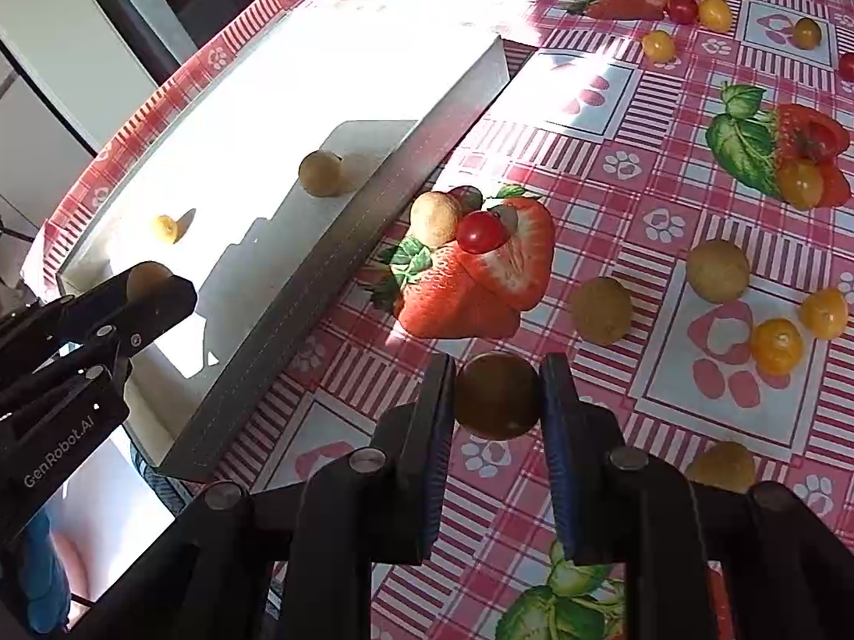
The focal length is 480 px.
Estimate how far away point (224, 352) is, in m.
0.21
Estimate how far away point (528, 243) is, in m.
0.22
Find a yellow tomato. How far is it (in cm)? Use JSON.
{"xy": [777, 348], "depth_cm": 14.9}
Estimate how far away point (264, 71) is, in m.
0.34
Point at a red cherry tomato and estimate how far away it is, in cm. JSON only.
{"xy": [482, 231], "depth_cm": 20.9}
